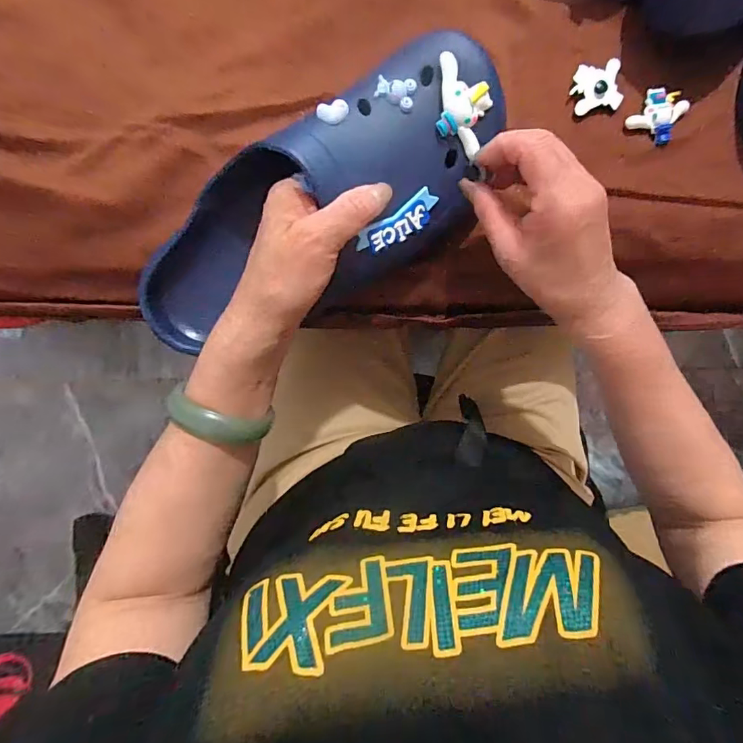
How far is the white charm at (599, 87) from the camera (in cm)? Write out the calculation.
Endpoints: (614, 57), (613, 112)
Physical size: about 4.4 cm
Size in pixels = sqrt((614 - 613)^2 + (112 - 57)^2) = 55 px
Focal length: about 480 px
Depth = focal length * physical size / size in pixels = 480 * 4.4 / 55 = 38.4 cm
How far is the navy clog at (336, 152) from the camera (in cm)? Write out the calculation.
Endpoints: (146, 323), (504, 95)
Physical size: about 28.8 cm
Size in pixels = sqrt((504 - 146)^2 + (323 - 95)^2) = 424 px
Depth = focal length * physical size / size in pixels = 480 * 28.8 / 424 = 32.6 cm
